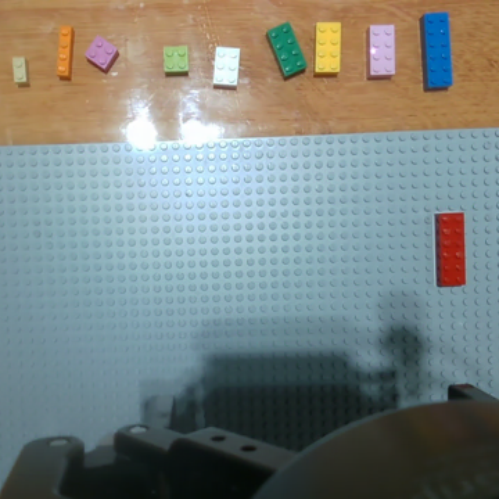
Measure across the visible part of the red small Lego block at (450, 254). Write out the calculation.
Real size: about 4.8 cm
Endpoints: (449, 214), (451, 286)
Size in the image = sqrt((451 - 449)^2 + (286 - 214)^2) = 72 px
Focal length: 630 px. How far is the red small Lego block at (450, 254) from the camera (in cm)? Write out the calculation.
Distance from the camera = focal length * real size / size in the image = 630 * 4.8 / 72 = 42.0 cm
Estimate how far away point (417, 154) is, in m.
0.422
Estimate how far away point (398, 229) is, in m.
0.424
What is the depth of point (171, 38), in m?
0.422
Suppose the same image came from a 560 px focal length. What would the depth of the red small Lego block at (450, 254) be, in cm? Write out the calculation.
Distance from the camera = focal length * real size / size in the image = 560 * 4.8 / 72 = 37.3 cm
